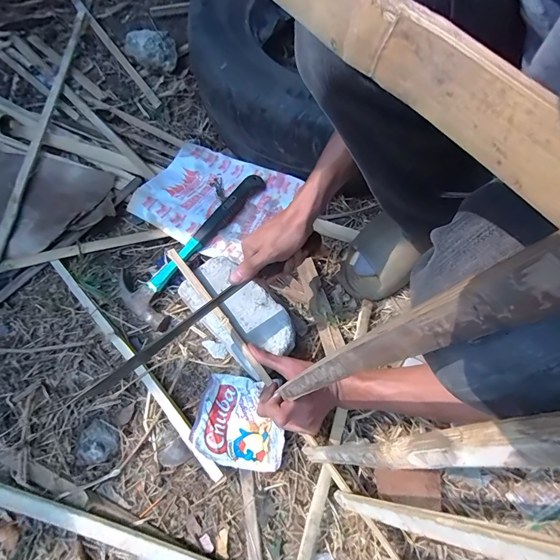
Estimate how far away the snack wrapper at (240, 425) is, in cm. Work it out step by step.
Opposite edges: (237, 376), (238, 469)
Physical span ≈ 13.6 cm
Span in the image = √((238 - 237)² + (469 - 376)²) = 93 px
Focal length ≈ 340 px
Depth = focal length × physical span / span in the image = 340 × 13.6 / 93 = 49.7 cm
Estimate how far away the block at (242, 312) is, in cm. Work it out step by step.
Opposite edges: (202, 264), (284, 354)
Physical span ≈ 19.3 cm
Span in the image = √((284 - 202)² + (354 - 264)²) = 122 px
Depth = focal length × physical span / span in the image = 340 × 19.3 / 122 = 53.8 cm
